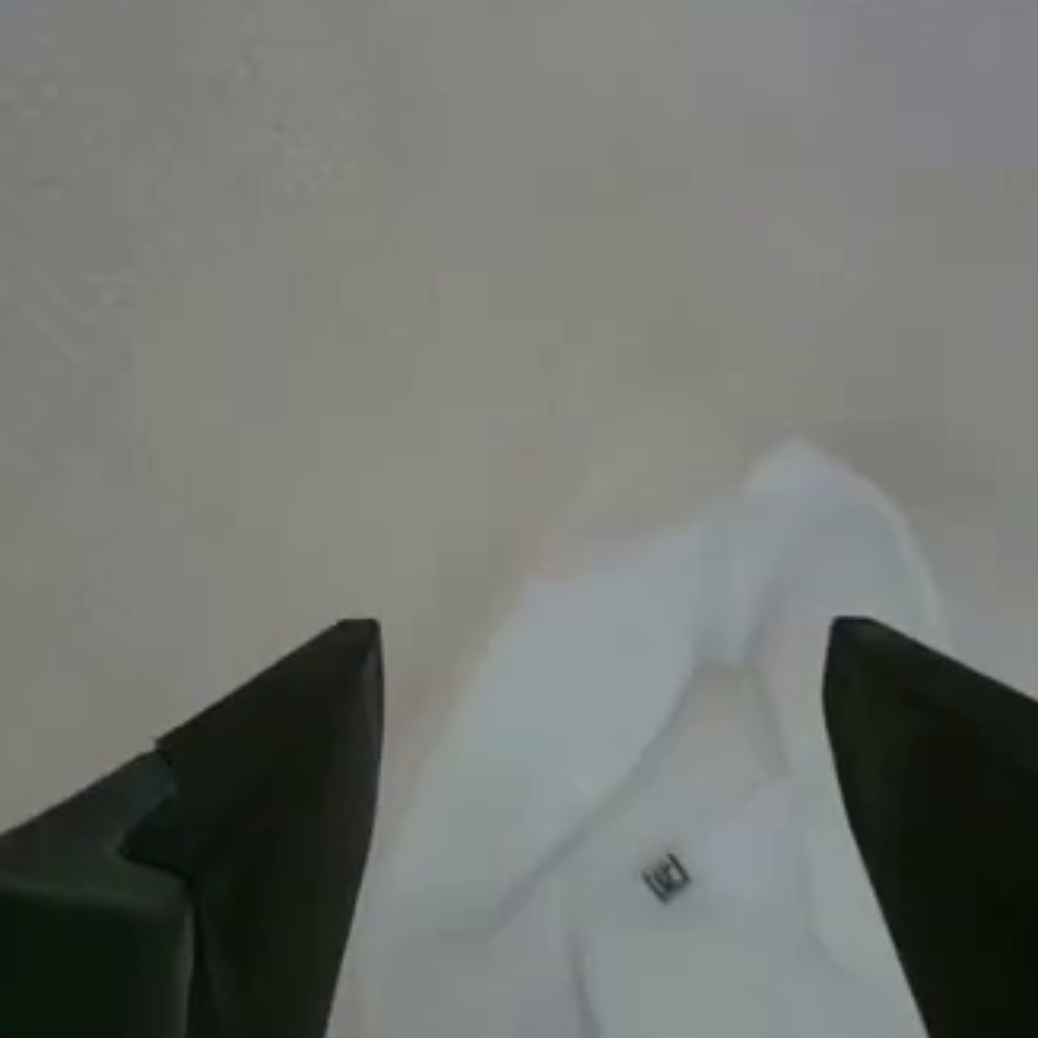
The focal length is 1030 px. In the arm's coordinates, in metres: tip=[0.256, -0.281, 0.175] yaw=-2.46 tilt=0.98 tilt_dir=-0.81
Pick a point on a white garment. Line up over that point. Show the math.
White garment: pixel (680, 804)
Where the gripper would land: (634, 942)
Error right in the picture ≈ 0.012 m
Error up in the picture ≈ 0.025 m
Picture right, in the arm's axes = (cos(yaw), sin(yaw)) = (cos(-2.46), sin(-2.46)) = (-0.777, -0.630)
Picture up, in the arm's axes = (-sin(yaw), cos(yaw)) = (0.630, -0.777)
Move = error right × picture right + error up × picture up = 0.012 × (-0.777, -0.630) + 0.025 × (0.630, -0.777) = (0.006, -0.027) m
Goal = tip + move = (0.256, -0.281) + (0.006, -0.027) = (0.262, -0.308) m
Distance to move = √(0.006² + (-0.027)²) = 0.028 m
Lined up before the move (within 0.02 m)? 0.028 ≥ 0.02, so no
